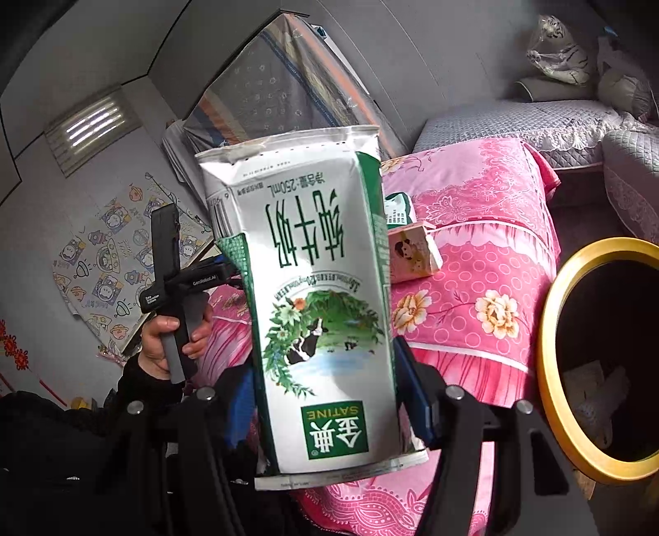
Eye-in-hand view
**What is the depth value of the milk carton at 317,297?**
0.095 m

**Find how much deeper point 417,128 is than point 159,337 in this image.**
1.379 m

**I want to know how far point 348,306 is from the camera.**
0.093 m

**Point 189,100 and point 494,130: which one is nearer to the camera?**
Point 494,130

